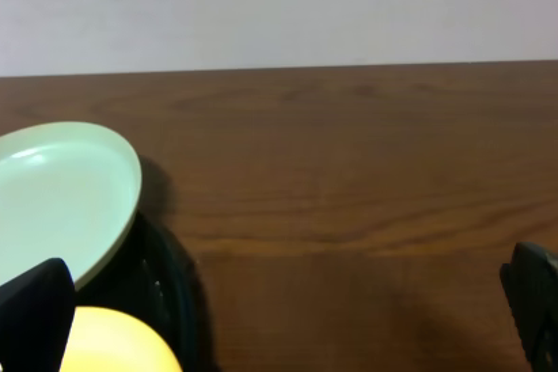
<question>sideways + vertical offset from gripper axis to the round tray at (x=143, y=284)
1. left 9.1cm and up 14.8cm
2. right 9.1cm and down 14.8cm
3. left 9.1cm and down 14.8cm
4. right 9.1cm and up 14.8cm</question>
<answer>3</answer>
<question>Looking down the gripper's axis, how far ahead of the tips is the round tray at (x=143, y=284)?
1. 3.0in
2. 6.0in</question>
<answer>2</answer>
